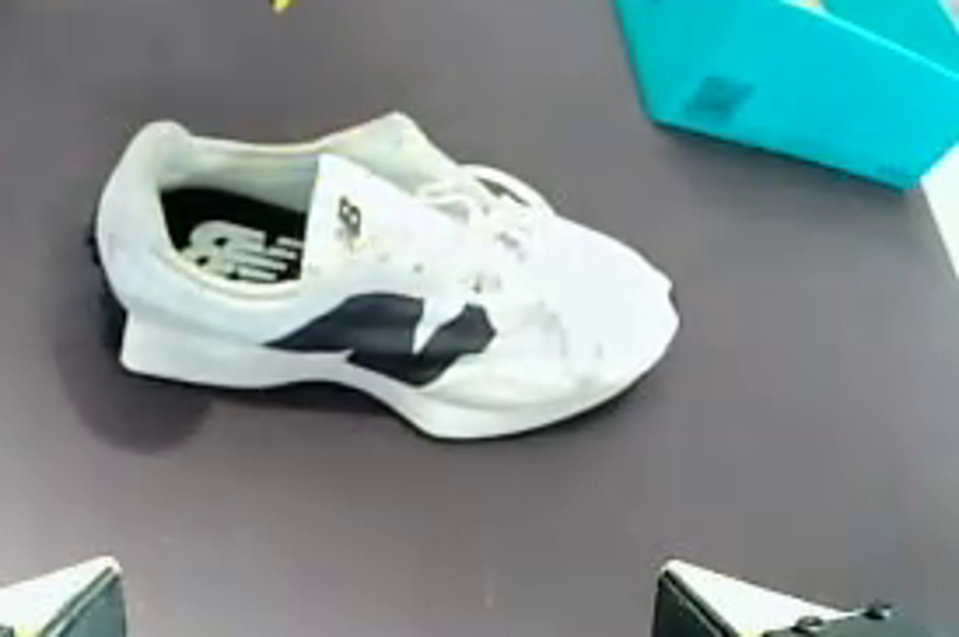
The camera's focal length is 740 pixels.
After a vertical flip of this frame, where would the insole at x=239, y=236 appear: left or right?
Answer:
Left
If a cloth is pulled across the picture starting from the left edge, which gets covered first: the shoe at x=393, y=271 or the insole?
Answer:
The insole
